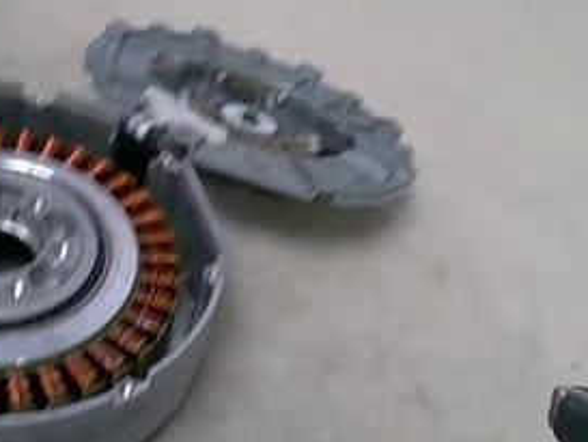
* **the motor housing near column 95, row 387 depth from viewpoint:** 0.12 m
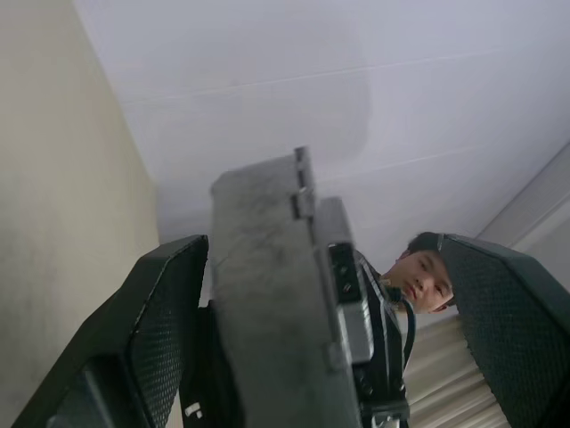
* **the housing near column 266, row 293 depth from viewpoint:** 0.08 m
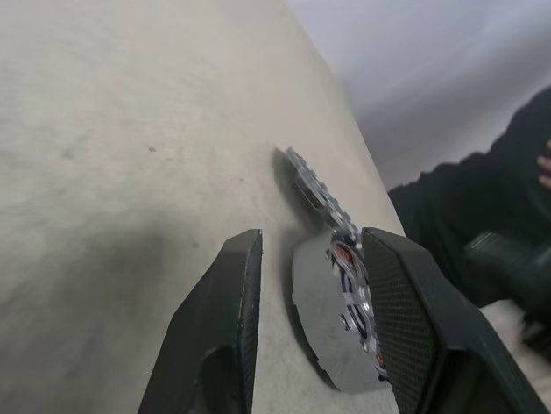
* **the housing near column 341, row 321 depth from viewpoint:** 0.16 m
